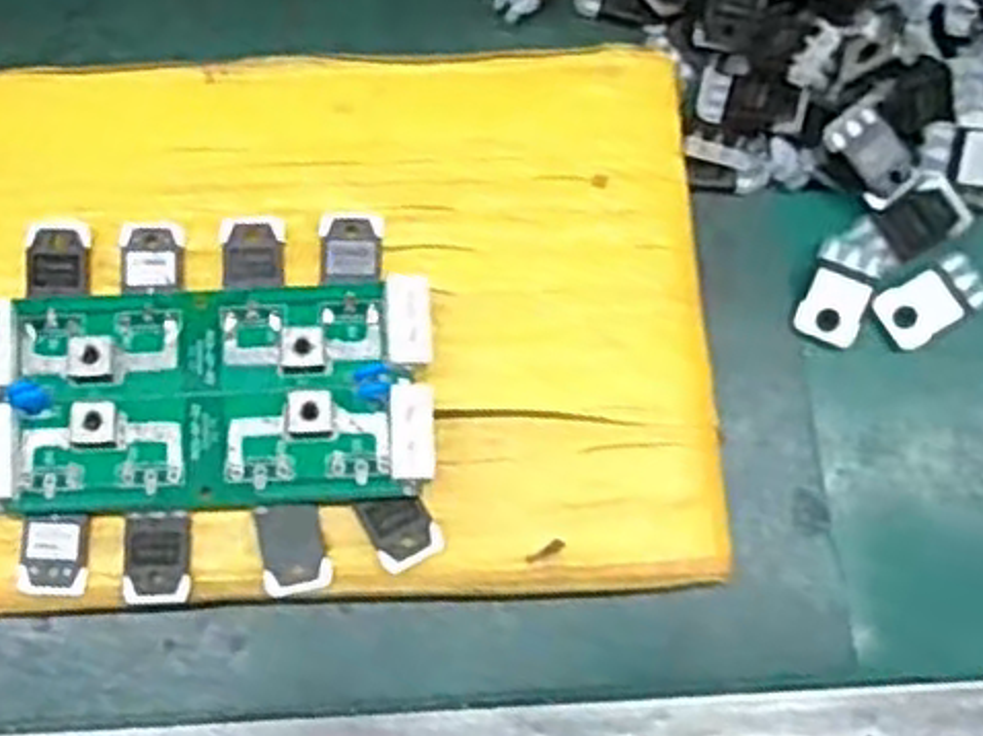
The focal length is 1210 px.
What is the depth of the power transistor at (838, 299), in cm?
32.1
